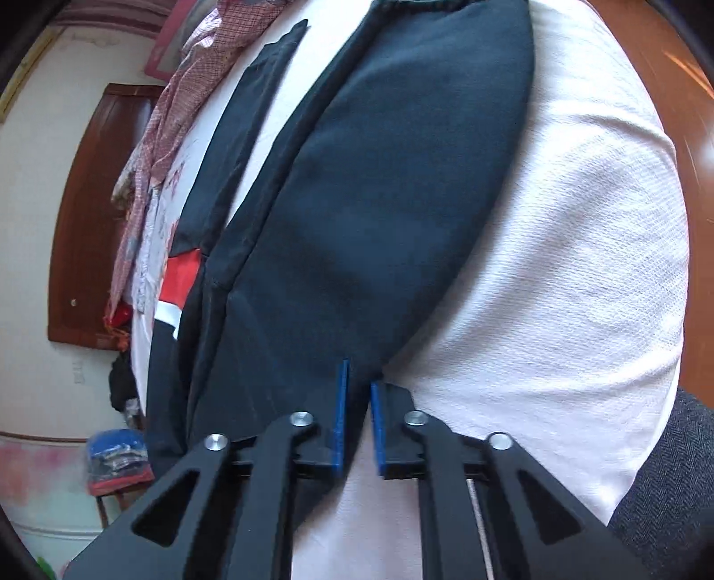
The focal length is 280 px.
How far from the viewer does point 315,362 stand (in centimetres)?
13.0

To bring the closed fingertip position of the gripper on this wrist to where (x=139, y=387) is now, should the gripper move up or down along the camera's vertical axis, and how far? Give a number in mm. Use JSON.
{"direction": "down", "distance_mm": 308}

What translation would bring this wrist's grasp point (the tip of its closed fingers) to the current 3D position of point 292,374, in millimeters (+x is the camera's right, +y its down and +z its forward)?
(-36, 3, 11)

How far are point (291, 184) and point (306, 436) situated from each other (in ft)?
0.454

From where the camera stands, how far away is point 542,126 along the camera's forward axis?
0.075 m

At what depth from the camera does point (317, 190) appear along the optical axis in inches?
5.45

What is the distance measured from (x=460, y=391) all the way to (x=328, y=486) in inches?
3.71

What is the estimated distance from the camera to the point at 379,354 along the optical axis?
0.109 m

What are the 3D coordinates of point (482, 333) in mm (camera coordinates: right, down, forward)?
(45, 12, 93)

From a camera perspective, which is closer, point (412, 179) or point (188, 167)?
point (412, 179)

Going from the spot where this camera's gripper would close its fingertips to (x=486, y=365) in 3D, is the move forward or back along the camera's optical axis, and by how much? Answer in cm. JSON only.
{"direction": "back", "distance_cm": 3.8}

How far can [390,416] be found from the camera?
84mm

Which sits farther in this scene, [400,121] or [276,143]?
[276,143]

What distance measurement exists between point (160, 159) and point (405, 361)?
37.70 inches

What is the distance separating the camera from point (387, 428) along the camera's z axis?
3.07 inches

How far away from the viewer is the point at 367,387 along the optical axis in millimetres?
112

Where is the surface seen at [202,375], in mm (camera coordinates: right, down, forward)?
(-139, 67, 214)

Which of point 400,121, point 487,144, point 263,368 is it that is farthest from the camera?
point 263,368

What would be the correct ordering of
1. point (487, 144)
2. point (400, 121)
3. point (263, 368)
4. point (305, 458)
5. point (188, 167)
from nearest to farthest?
point (305, 458), point (487, 144), point (400, 121), point (263, 368), point (188, 167)

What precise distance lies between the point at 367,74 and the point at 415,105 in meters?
0.050

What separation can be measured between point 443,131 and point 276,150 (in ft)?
0.395

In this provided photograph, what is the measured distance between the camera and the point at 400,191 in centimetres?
10.9

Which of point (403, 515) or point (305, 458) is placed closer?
point (305, 458)

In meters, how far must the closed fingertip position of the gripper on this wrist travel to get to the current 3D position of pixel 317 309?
0.038

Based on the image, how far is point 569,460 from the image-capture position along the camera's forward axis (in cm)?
6.5

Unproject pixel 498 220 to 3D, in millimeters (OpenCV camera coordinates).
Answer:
(52, -30, 90)

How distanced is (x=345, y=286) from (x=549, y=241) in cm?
8.6
